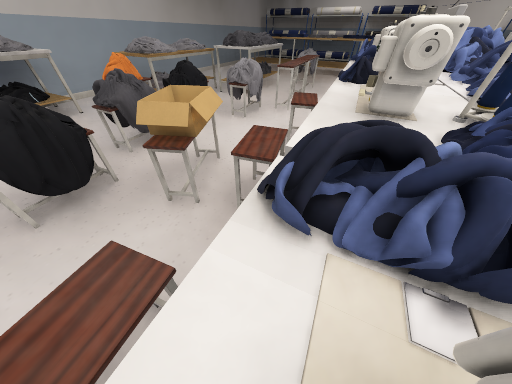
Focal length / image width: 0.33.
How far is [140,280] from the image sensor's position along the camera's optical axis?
1.621 feet

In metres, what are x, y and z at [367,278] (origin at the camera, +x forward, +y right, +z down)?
(0.203, 0.122, 0.095)

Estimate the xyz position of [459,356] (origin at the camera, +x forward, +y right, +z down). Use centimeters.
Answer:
(9.7, 10.6, 8.6)

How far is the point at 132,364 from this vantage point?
15.1cm

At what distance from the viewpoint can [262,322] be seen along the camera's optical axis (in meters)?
0.173

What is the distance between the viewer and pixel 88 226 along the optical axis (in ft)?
3.929

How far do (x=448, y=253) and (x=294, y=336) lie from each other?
0.169 metres

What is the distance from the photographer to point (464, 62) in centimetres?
122.9

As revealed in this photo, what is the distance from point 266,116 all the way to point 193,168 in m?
1.590

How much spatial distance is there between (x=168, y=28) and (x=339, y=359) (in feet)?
20.629

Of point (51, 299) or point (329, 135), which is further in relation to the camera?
point (51, 299)

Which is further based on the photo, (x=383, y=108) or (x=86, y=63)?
(x=86, y=63)

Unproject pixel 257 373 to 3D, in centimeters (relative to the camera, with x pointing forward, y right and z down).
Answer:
(14.7, 0.1, 14.4)

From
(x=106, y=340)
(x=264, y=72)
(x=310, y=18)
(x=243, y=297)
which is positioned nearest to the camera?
(x=243, y=297)

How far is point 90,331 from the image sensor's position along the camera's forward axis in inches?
16.12

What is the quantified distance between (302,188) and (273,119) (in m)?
2.676

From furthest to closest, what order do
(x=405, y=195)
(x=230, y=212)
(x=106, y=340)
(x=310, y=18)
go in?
(x=310, y=18), (x=230, y=212), (x=106, y=340), (x=405, y=195)

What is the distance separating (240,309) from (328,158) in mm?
195

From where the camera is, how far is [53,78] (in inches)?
117.81

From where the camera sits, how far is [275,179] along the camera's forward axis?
10.13 inches

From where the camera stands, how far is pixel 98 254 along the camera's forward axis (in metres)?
0.549

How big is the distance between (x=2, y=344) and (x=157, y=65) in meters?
5.589

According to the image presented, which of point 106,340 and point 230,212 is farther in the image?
point 230,212
